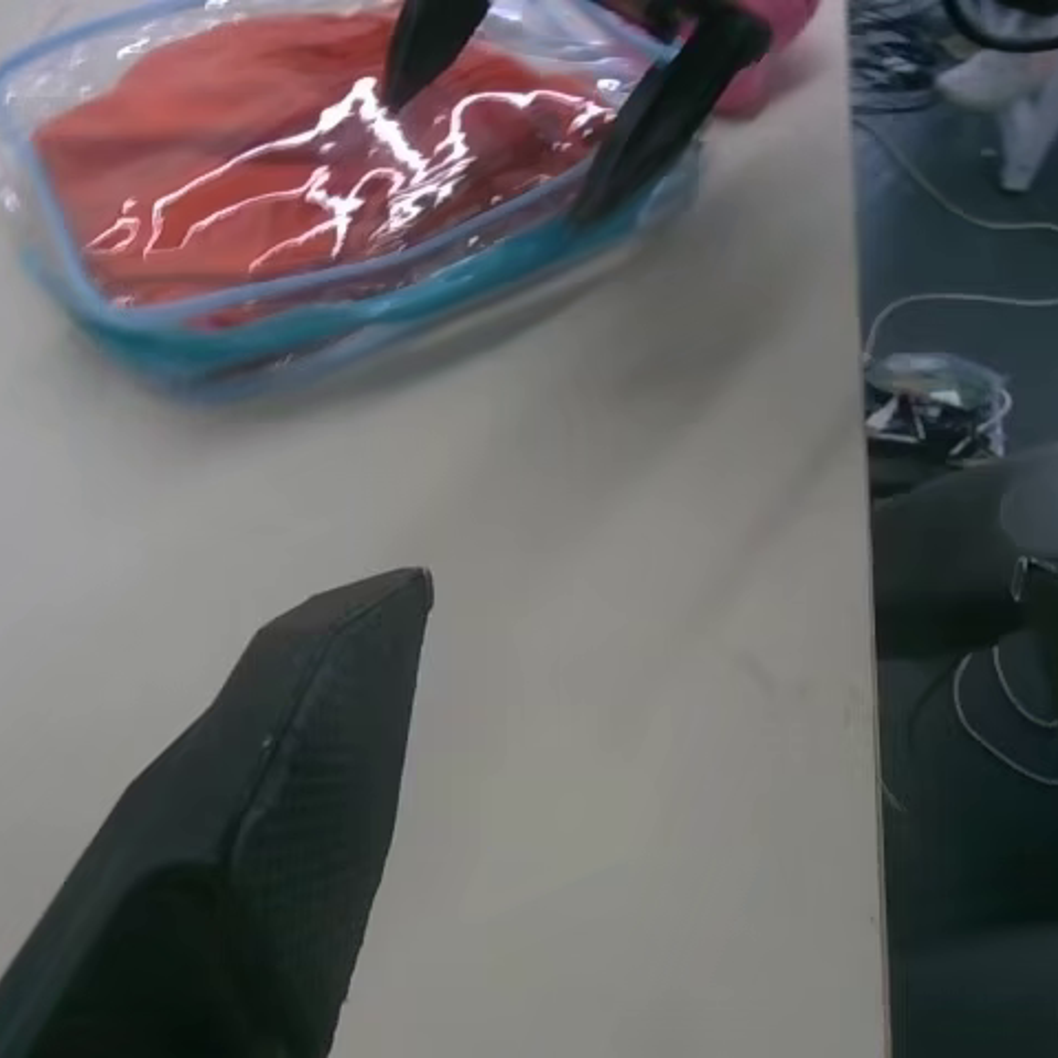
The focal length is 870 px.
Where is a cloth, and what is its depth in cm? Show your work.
Position in the image: (243, 155)
Endpoints: (56, 192), (578, 80)
Span in the image = sqrt((578 - 56)**2 + (192 - 80)**2) = 534 px
Real span ~ 19.5 cm
Depth = focal length * real span / span in the image = 870 * 19.5 / 534 = 31.8 cm
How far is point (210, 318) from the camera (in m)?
0.275
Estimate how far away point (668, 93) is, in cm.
26.1
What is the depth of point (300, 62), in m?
0.338
